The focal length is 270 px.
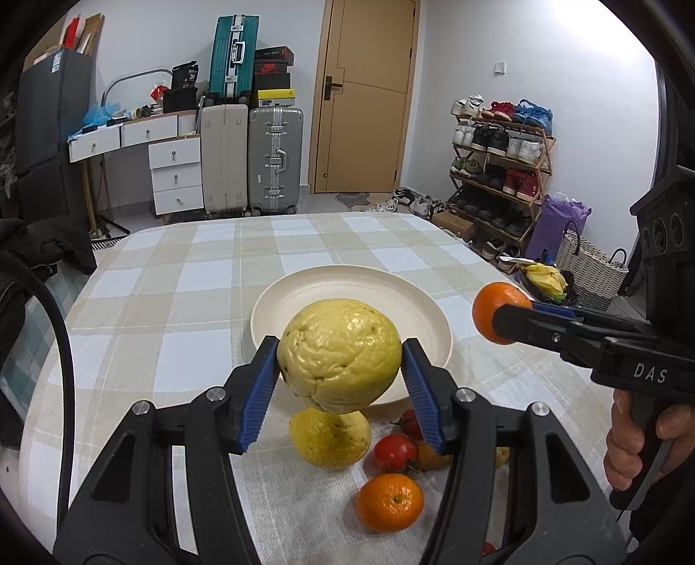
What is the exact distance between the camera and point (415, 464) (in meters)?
0.162

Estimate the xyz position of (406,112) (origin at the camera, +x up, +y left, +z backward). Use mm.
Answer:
(1962, -818, -2801)

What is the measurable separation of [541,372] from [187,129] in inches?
82.74

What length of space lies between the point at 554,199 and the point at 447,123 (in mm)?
1628

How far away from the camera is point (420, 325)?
11.92 inches

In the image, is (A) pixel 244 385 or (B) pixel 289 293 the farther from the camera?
(B) pixel 289 293

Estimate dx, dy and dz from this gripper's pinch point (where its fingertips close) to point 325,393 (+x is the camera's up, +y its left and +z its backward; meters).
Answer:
(-0.007, 0.005, 0.045)

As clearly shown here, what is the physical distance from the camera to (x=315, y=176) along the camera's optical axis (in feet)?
9.251

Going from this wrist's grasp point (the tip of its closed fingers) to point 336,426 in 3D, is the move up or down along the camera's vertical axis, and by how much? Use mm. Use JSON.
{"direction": "down", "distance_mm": 72}

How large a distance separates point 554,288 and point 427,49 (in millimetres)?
3191

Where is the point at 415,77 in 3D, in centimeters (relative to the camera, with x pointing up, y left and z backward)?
(239.6, -92.5, -255.6)

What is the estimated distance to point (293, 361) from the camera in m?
0.091

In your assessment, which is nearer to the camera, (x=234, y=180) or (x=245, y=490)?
(x=245, y=490)

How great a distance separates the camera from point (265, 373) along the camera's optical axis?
89 millimetres

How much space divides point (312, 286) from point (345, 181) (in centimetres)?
285.1

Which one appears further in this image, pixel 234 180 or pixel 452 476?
pixel 234 180

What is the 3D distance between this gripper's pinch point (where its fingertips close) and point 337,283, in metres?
0.251

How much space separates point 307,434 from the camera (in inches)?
6.31

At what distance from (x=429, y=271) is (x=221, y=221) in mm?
458

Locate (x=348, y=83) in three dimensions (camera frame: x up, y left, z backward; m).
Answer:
(2.014, -0.087, -2.342)

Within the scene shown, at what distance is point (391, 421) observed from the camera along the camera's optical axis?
0.211 m

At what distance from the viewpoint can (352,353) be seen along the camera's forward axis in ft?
0.289

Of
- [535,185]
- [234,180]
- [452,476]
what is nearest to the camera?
[452,476]

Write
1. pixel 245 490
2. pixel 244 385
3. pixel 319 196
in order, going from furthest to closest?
1. pixel 319 196
2. pixel 245 490
3. pixel 244 385

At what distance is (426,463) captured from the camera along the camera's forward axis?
16.1 cm

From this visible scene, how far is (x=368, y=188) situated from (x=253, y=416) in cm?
332.0

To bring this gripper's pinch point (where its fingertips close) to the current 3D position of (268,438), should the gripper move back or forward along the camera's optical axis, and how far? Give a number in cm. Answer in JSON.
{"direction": "forward", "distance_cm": 6.0}
